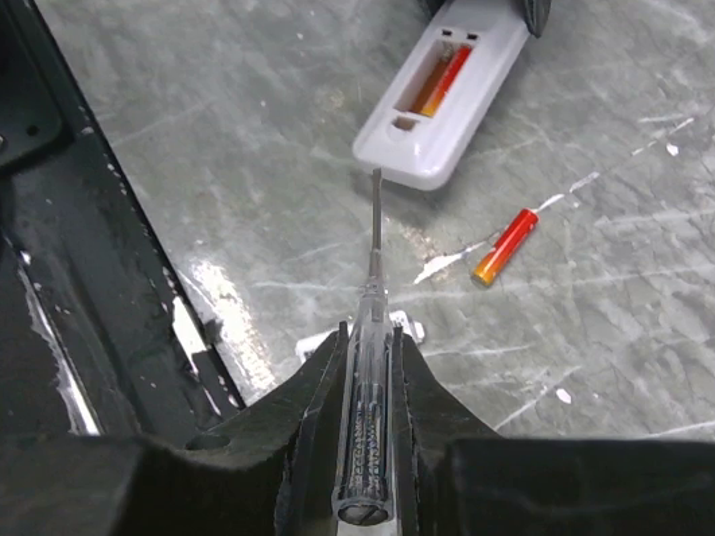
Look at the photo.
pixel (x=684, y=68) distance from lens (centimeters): 27.8
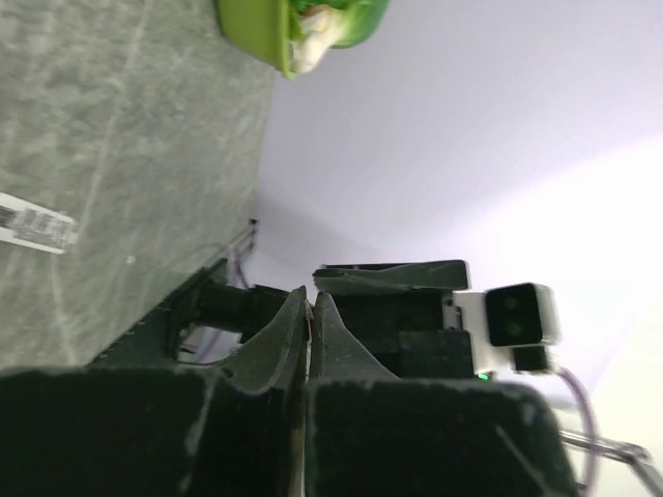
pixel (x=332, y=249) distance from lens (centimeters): 83.5
